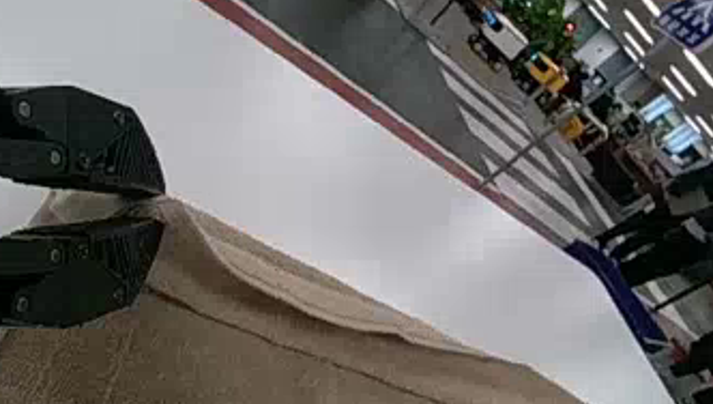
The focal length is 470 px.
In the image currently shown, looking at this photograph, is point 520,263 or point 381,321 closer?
point 381,321

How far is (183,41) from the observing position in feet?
1.563

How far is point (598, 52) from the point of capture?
7.634 m

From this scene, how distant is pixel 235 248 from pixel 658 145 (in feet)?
28.770

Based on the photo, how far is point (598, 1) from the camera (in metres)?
7.379

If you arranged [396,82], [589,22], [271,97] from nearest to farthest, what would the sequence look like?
1. [271,97]
2. [396,82]
3. [589,22]

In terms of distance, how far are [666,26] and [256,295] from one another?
3.575 m

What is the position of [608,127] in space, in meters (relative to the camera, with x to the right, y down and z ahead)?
(4.056, -1.197, 7.827)

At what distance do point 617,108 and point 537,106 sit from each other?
45.71 inches

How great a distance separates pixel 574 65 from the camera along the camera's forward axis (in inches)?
306.02

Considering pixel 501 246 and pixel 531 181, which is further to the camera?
pixel 531 181

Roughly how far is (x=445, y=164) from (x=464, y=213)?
2875 millimetres

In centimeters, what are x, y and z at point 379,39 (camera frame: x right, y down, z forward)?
(21.7, -164.2, 475.2)

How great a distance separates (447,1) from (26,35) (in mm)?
8231

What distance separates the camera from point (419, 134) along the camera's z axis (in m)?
3.588

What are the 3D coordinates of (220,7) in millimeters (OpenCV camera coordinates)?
(-783, -1113, 2608)

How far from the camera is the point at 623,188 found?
8108 mm

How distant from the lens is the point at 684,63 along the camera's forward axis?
6926 millimetres

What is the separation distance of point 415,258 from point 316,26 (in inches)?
134.21

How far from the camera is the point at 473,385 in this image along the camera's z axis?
1.320 feet

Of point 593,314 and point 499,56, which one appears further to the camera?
point 499,56

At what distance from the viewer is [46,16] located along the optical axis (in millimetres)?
356

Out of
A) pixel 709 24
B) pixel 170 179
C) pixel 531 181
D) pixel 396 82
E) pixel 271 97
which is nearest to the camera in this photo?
pixel 170 179
